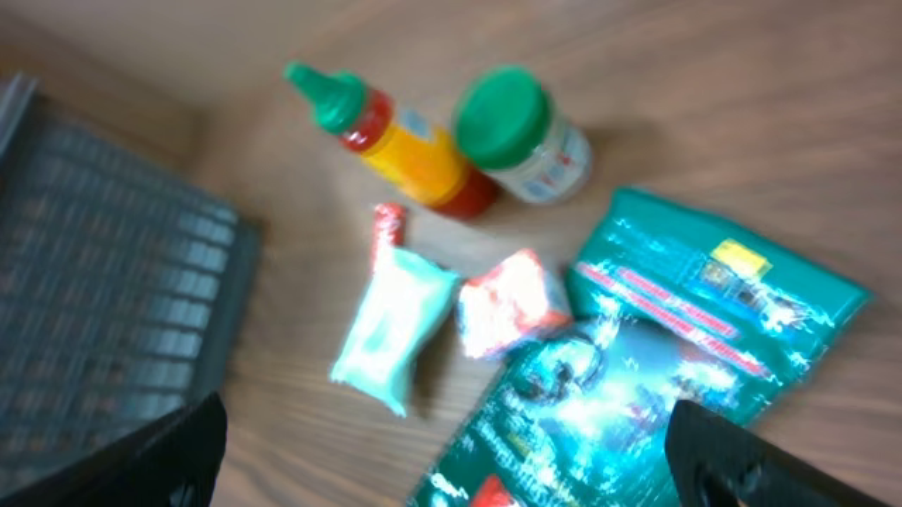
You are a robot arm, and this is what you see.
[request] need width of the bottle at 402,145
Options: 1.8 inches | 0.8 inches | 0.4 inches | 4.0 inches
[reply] 1.8 inches
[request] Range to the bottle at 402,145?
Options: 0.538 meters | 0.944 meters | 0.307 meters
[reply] 0.307 meters
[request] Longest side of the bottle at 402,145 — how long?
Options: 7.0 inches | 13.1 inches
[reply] 7.0 inches
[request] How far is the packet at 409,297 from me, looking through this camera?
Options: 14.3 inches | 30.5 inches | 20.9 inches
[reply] 14.3 inches
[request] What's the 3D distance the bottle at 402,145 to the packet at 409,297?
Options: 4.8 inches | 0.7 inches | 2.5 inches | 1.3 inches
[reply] 4.8 inches
